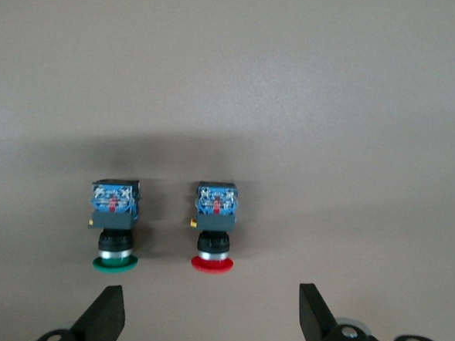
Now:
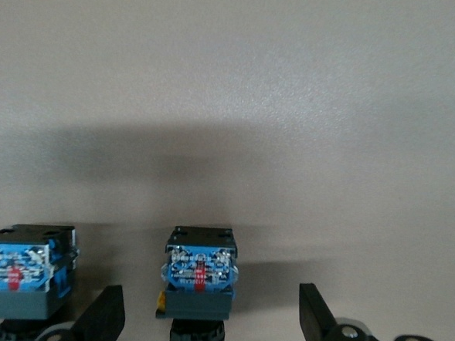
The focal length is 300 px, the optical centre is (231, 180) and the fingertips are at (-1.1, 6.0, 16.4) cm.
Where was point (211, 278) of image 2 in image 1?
[223, 206]
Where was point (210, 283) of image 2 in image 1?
[222, 209]
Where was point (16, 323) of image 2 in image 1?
[111, 231]
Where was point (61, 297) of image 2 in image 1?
[134, 219]
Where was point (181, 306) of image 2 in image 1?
[205, 222]
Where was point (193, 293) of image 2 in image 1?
[213, 215]
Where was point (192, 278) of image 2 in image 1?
[212, 206]
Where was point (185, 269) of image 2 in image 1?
[209, 201]
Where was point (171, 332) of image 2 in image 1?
[199, 238]
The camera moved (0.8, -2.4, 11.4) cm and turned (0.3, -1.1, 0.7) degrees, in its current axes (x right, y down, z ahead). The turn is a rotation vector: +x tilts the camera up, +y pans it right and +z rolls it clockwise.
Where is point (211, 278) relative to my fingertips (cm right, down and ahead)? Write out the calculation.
Match in image 1: (223, 206)
Lens distortion: small
With the camera's turn undone = (223, 206) rotated by (-0.3, 1.1, -0.7) degrees = (229, 208)
Parallax in y = 208 − 278 = -70 px
Pixels from centre = 208 − 180 = 28 px
Depth = (focal length × move down − pixels from centre × move ahead) / parallax = (300 × (-2.4) − 28 × 11.4) / (-70) = (-720 − 319.2) / (-70) = -1039.2 / (-70) = 14.8 cm
Right of the camera = (x − centre x) × depth / focal length = (211 − 231) × 14.8 / 300 = -1.0 cm
Down from the camera = (y − centre y) × depth / focal length = (278 − 180) × 14.8 / 300 = 4.8 cm
From the fingertips = (right, down, depth) − fingertips = (-1.0, 4.8, 14.8) − (-1.1, 6.0, 16.4) = (0.1, -1.2, -1.6) cm
Is that point where the fingertips would close? maybe
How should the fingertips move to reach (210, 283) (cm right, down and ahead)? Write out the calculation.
Match in image 1: (222, 209)
Lens distortion: small
With the camera's turn undone = (222, 209) rotated by (-0.3, 1.1, -0.7) degrees = (228, 211)
Parallax in y = 211 − 283 = -72 px
Pixels from centre = 211 − 180 = 31 px
Depth = (focal length × move down − pixels from centre × move ahead) / parallax = (300 × (-2.4) − 31 × 11.4) / (-72) = (-720 − 353.4) / (-72) = -1073.4 / (-72) = 14.9 cm
Right of the camera = (x − centre x) × depth / focal length = (210 − 231) × 14.9 / 300 = -1.0 cm
Down from the camera = (y − centre y) × depth / focal length = (283 − 180) × 14.9 / 300 = 5.1 cm
From the fingertips = (right, down, depth) − fingertips = (-1.0, 5.1, 14.9) − (-1.1, 6.0, 16.4) = (0.1, -0.9, -1.5) cm
Is that point where the fingertips would close? maybe
